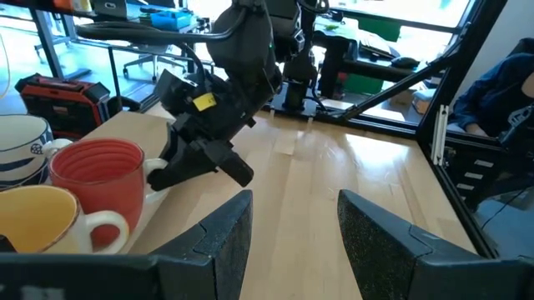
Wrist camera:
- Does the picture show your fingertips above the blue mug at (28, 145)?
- No
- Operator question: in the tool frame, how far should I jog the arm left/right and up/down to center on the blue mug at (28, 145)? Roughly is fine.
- Left by 0.27 m and down by 0.03 m
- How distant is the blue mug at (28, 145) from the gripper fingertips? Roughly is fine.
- Around 0.32 m
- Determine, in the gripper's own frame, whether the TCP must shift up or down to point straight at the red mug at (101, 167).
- Down
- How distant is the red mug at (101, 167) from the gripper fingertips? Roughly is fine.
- Around 0.29 m
